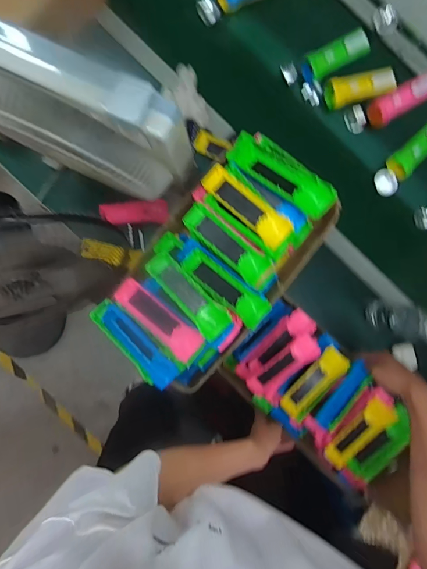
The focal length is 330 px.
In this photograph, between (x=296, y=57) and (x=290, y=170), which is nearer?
(x=290, y=170)

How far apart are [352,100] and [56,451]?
72.92 inches

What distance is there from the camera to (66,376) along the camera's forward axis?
1.67m

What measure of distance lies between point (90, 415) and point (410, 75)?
5.917 ft

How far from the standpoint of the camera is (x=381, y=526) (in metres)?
0.79

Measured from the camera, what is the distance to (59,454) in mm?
1617

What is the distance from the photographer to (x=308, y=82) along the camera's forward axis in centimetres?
80.1

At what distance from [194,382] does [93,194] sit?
0.50 metres

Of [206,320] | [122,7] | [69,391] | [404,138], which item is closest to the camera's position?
[206,320]

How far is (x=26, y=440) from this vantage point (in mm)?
1614

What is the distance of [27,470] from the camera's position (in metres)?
1.58

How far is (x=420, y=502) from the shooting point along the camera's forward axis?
0.48 m

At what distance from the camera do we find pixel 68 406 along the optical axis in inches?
65.35

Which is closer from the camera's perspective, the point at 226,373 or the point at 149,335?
the point at 149,335

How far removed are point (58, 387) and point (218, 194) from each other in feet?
4.97

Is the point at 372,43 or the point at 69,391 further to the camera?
the point at 69,391

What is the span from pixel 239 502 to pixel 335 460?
1.207ft

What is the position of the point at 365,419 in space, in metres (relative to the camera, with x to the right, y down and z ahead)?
(0.316, 0.281, 0.695)

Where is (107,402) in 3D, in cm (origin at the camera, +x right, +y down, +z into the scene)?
(-52.7, 59.1, 166.4)

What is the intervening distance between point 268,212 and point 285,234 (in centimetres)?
4.4

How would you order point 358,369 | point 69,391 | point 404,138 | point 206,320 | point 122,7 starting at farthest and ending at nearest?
point 69,391, point 122,7, point 404,138, point 358,369, point 206,320

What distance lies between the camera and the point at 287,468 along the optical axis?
77.1 centimetres

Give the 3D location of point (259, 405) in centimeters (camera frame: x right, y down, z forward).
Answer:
(9.9, 26.1, 71.6)
